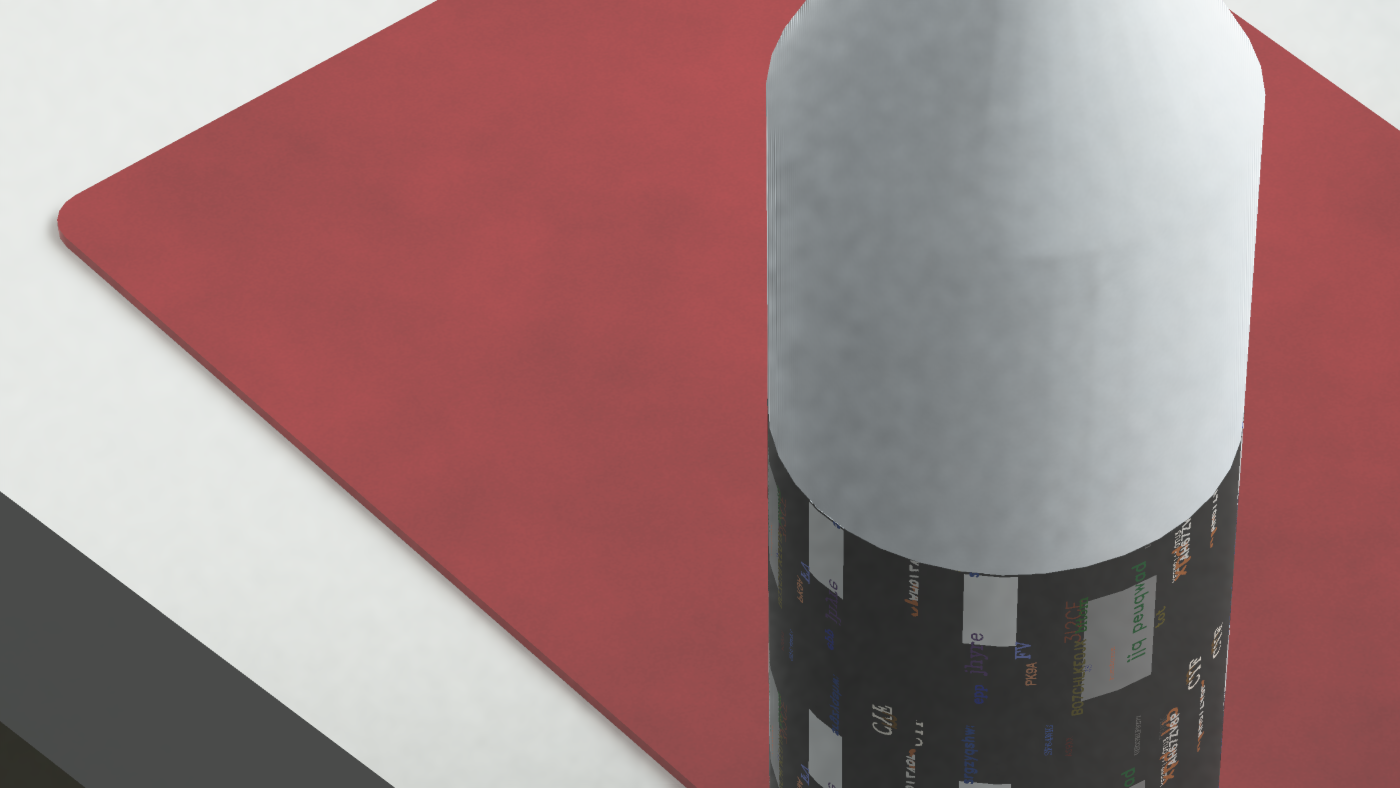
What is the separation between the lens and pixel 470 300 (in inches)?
55.52

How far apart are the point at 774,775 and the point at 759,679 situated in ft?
0.35

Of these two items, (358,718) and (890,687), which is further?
(358,718)

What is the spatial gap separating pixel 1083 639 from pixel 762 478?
23.3 centimetres

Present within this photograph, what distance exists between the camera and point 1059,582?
44.54 inches

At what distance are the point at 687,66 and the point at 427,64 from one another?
0.06 m

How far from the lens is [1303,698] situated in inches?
51.92

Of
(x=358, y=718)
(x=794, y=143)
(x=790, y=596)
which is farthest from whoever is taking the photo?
(x=358, y=718)

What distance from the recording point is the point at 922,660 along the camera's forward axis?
1.15m

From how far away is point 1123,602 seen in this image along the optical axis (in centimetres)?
114.1

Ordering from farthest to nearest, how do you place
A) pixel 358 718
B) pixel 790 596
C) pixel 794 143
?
pixel 358 718, pixel 790 596, pixel 794 143

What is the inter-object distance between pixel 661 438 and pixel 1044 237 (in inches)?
12.31

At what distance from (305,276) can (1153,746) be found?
0.31 m

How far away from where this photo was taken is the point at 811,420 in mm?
1129

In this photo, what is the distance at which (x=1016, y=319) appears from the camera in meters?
1.08

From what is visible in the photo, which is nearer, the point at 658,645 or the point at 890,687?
the point at 890,687

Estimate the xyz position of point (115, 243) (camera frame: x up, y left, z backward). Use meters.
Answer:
(0.034, 0.133, -1.425)

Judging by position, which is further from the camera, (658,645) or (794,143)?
(658,645)

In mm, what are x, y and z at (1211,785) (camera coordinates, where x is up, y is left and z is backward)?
(-75, -99, -1209)

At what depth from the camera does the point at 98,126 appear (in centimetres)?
145.9

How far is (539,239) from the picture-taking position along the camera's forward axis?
4.674ft

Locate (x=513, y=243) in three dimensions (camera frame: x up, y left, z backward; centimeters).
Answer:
(3.4, 4.2, -142.4)
